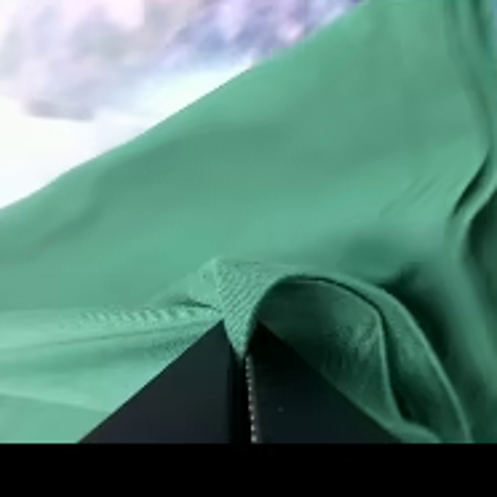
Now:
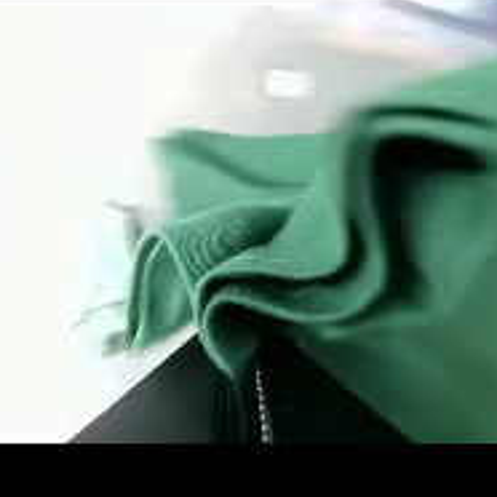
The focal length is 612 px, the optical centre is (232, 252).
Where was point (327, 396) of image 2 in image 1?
on the gripper
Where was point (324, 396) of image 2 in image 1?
on the gripper
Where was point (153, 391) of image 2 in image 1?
on the gripper
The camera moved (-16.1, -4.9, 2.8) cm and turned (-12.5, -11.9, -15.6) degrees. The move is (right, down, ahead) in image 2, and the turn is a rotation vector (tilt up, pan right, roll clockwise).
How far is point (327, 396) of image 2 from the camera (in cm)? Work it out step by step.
In image 1: it moves with the camera, so can't triangulate
Estimated depth ≈ 14.3 cm
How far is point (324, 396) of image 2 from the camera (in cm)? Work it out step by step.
In image 1: it moves with the camera, so can't triangulate
Estimated depth ≈ 14.3 cm
